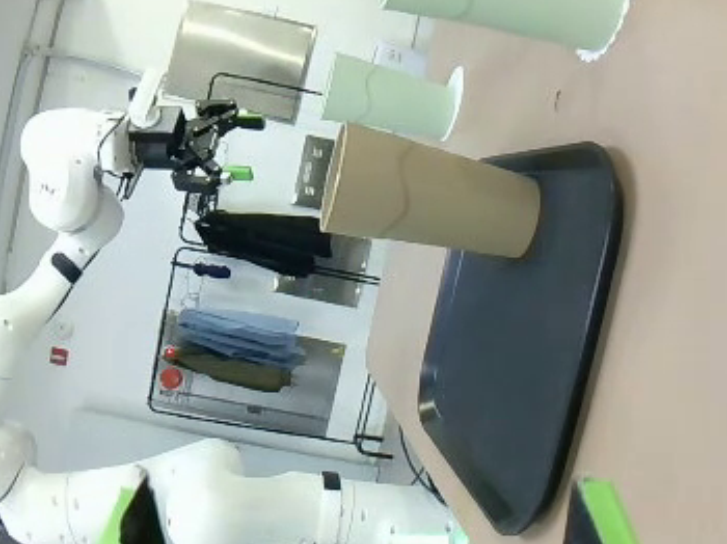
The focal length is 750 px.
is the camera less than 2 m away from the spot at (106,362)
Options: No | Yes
No
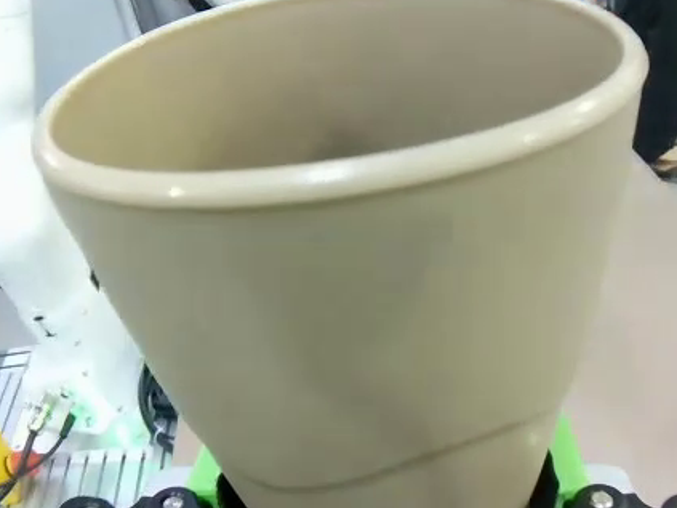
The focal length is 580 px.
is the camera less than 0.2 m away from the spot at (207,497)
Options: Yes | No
Yes
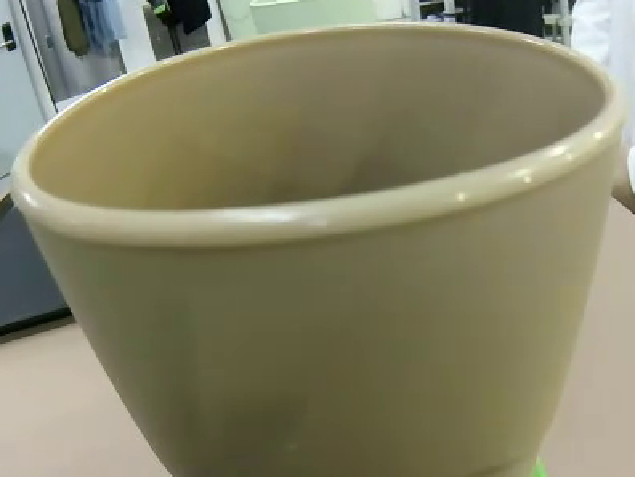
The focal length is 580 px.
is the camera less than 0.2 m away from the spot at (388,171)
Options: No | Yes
Yes
